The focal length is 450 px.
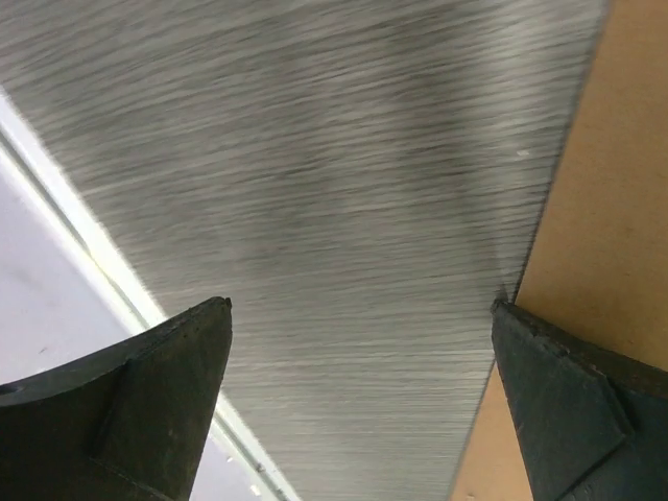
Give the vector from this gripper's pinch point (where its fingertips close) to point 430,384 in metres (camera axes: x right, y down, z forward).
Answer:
(0.029, 0.034, 0.026)

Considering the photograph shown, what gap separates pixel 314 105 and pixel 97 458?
90 millimetres

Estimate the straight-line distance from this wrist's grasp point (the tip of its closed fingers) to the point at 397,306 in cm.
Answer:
1.3

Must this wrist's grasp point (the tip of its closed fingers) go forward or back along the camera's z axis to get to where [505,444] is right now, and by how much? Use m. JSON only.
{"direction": "forward", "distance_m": 0.037}

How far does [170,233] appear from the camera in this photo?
0.524 ft

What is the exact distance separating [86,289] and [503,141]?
0.239 metres

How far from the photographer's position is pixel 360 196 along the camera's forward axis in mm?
131

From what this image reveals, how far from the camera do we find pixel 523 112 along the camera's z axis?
0.346 feet

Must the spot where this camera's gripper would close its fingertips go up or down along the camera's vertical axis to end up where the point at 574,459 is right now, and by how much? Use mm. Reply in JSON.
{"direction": "down", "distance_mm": 24}

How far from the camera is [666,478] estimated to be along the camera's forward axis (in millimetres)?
61

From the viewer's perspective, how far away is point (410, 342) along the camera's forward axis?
163 mm

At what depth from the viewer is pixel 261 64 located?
11.5 centimetres

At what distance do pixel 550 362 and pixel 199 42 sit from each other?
0.116 metres

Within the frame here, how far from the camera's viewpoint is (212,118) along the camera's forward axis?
0.422 feet

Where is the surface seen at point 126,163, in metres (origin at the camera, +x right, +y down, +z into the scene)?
(-0.064, -0.027, 0.146)

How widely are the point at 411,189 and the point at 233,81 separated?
5.5cm

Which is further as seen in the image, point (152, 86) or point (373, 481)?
point (373, 481)

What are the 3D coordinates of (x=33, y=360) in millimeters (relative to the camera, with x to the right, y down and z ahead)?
(-148, 55, 234)

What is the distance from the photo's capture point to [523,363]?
4.66 inches

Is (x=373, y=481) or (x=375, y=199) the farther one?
(x=373, y=481)

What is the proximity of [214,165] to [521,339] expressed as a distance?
4.02 inches

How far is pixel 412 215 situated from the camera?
0.429 ft

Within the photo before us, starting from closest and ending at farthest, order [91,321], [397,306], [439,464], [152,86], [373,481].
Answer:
[152,86] < [397,306] < [439,464] < [373,481] < [91,321]

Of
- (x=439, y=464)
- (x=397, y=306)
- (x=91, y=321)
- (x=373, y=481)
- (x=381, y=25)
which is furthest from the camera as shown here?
(x=91, y=321)

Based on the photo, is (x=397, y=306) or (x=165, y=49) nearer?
(x=165, y=49)

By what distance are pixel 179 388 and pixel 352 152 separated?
0.075 metres

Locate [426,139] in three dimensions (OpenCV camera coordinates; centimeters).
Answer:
(2.4, -2.9, 11.6)
